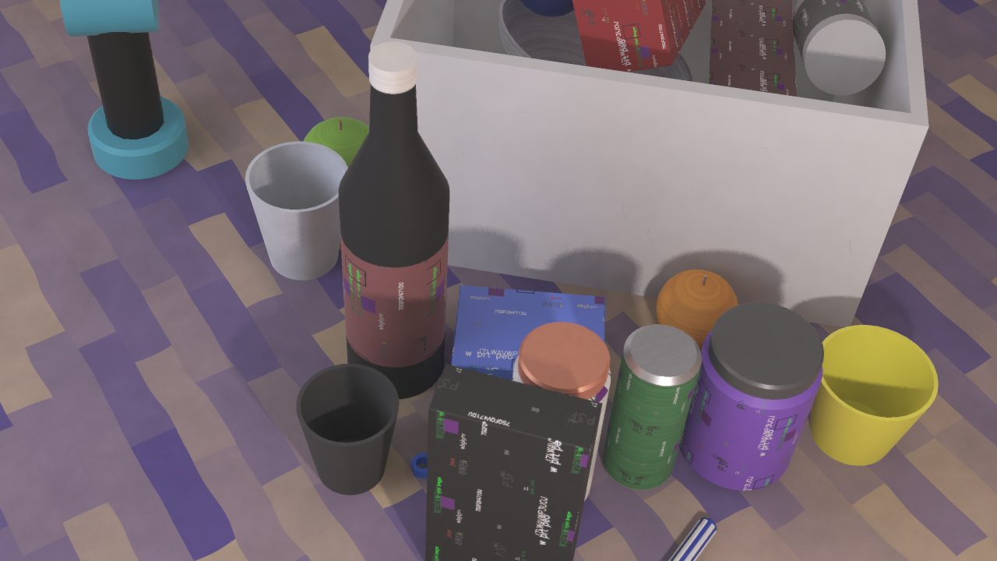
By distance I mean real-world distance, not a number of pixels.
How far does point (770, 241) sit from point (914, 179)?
0.851 feet

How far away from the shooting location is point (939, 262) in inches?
44.35

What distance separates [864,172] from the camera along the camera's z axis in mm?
946

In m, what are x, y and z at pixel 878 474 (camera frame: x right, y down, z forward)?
(0.286, 0.146, 0.973)

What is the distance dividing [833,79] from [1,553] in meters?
0.709

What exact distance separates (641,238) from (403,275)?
23.0 centimetres

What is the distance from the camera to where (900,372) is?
0.978 metres

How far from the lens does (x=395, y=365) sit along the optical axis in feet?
3.168

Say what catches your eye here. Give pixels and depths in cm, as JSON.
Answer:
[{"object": "can", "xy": [650, 405], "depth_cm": 87.2}, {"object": "bottle", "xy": [838, 44], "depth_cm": 100.6}]

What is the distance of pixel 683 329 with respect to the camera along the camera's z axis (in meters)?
1.010

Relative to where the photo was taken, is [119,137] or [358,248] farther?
[119,137]

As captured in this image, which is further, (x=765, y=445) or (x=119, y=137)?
(x=119, y=137)

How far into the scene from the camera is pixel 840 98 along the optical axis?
3.989 ft

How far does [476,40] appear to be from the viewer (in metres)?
1.277

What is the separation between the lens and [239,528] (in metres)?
0.914

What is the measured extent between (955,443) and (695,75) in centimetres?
45.1

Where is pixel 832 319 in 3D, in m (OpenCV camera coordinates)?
(0.275, 0.032, 1.066)

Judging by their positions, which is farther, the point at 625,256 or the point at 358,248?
the point at 625,256
